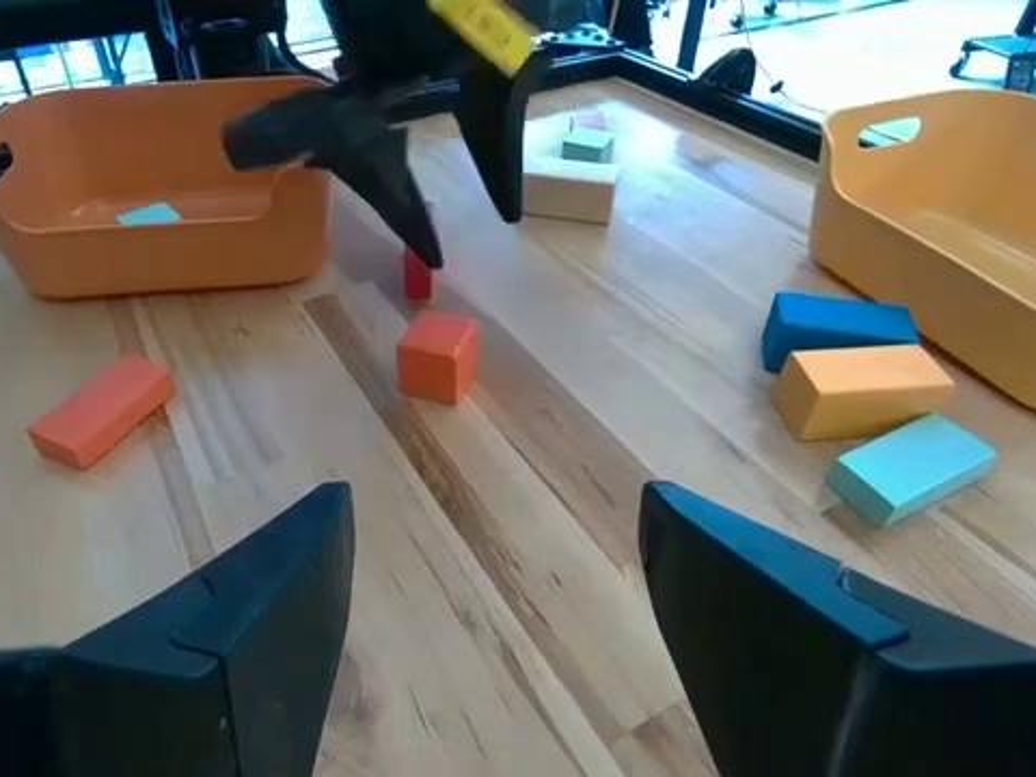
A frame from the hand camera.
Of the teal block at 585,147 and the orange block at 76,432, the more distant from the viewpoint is the teal block.
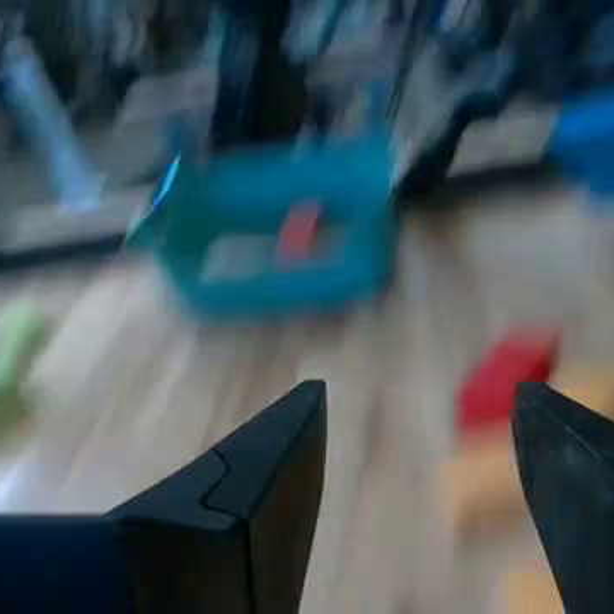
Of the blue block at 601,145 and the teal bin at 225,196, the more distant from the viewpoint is the teal bin.
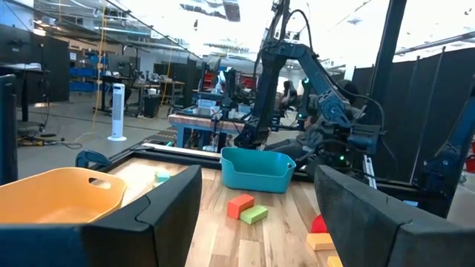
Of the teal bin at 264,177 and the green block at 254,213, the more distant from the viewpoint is the teal bin.
